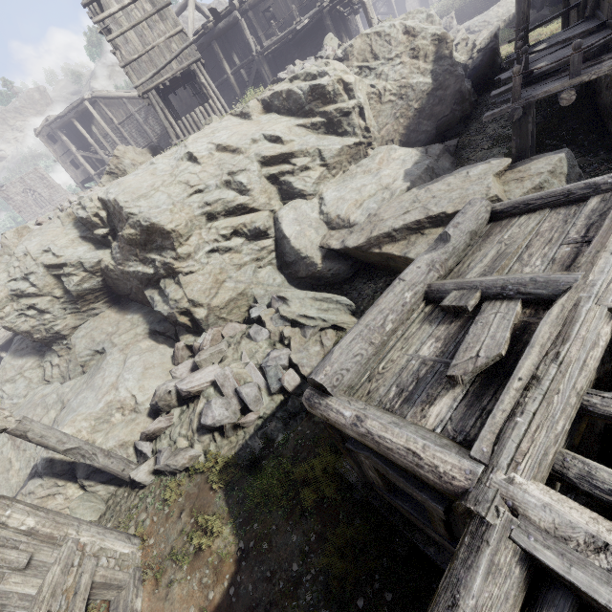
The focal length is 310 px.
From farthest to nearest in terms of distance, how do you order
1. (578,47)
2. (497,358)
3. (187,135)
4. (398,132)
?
(187,135) > (398,132) > (578,47) > (497,358)

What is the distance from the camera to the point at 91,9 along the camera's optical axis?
46.9ft

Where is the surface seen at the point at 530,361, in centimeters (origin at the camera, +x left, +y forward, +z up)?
(-195, 266, -49)

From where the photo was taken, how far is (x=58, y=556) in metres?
5.42

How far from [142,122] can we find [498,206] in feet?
126

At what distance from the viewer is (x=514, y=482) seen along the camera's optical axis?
2.10 meters

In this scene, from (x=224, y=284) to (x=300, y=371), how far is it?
456 cm

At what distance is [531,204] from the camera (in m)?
4.82

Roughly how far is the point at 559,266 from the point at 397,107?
13.4m

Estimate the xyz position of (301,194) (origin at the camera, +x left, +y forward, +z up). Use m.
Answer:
(0.16, 11.70, 4.26)

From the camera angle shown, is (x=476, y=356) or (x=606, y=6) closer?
(x=476, y=356)

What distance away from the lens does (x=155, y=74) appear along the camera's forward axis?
613 inches

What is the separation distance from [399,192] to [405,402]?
8.50 meters

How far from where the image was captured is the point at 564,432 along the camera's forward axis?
2307 mm

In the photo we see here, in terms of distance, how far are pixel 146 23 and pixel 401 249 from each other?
17294 mm

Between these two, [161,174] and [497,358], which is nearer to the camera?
[497,358]

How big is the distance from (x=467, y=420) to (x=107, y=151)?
43.1 meters

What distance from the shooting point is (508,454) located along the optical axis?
223 centimetres

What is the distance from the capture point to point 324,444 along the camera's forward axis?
22.1 feet

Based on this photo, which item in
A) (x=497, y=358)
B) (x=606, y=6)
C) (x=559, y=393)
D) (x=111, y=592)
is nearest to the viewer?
(x=559, y=393)

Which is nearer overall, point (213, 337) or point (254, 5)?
point (213, 337)

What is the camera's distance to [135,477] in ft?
26.4

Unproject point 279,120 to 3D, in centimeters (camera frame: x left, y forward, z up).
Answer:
(107, 1248, 754)
